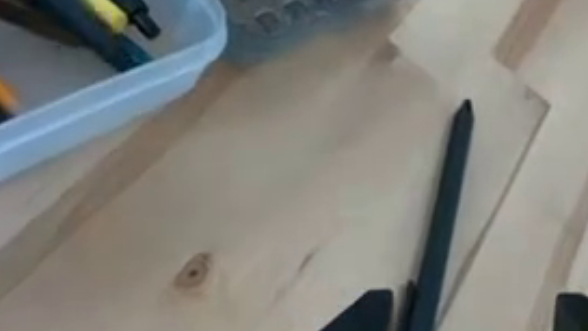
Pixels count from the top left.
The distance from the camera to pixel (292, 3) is 30.6 centimetres.
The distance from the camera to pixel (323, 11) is 30.7 centimetres.
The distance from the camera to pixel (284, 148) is 27.8 centimetres.
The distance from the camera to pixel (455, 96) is 33.0 centimetres.
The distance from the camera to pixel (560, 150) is 34.0 centimetres.
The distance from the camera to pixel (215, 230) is 24.9 centimetres.
